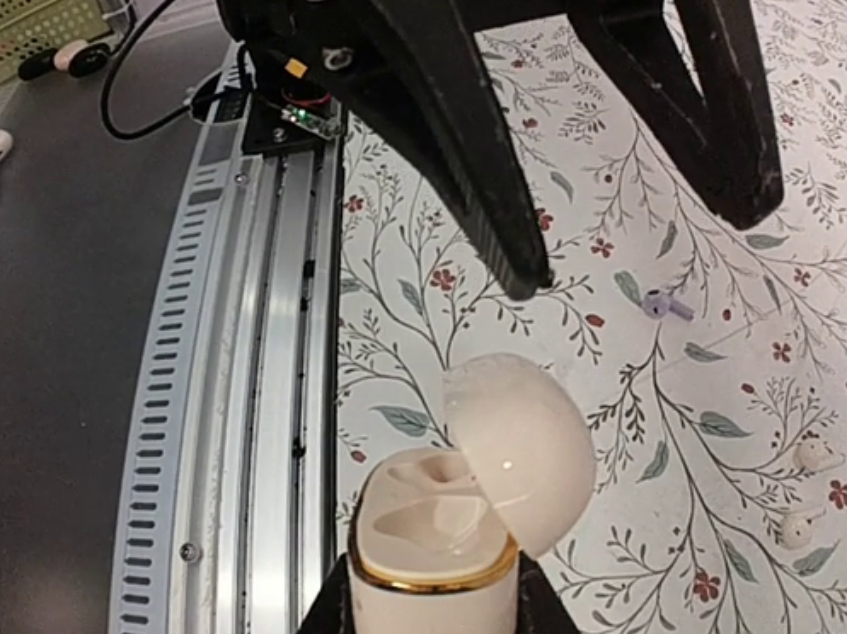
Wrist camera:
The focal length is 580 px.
the lid at (518, 430) target offset from the gripper tips: 1.0 centimeters to the right, 4.0 centimeters up and 0.7 centimeters back.
